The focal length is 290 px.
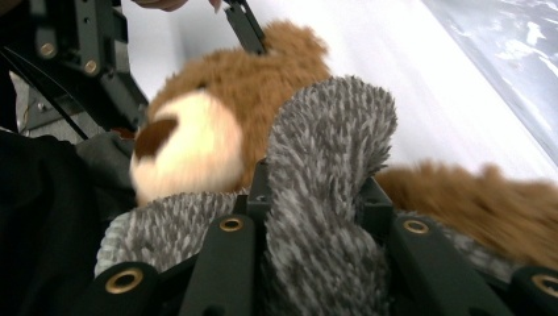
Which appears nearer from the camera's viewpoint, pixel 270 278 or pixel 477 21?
pixel 270 278

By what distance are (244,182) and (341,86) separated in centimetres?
6.7

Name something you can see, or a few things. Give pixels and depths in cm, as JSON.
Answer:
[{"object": "grey fuzzy cloth", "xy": [329, 198], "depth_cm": 7.5}]

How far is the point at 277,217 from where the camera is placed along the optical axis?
7.3 cm

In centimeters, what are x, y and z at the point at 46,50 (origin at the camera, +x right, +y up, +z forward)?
(-12.6, 5.8, 15.4)

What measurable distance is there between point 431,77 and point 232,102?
0.191 metres

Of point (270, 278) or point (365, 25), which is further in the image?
point (365, 25)

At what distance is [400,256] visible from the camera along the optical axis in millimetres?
63

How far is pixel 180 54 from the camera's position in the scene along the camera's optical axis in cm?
29.8

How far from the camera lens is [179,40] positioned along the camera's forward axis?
0.308 meters

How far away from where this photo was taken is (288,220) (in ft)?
0.232

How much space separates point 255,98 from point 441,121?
165 mm

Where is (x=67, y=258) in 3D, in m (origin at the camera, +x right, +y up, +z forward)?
(-0.184, -0.088, 0.247)

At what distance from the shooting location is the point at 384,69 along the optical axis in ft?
0.835

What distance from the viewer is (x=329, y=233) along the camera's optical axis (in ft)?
0.222

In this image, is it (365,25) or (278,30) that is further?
(365,25)

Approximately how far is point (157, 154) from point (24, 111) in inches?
57.92

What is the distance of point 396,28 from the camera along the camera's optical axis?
272mm
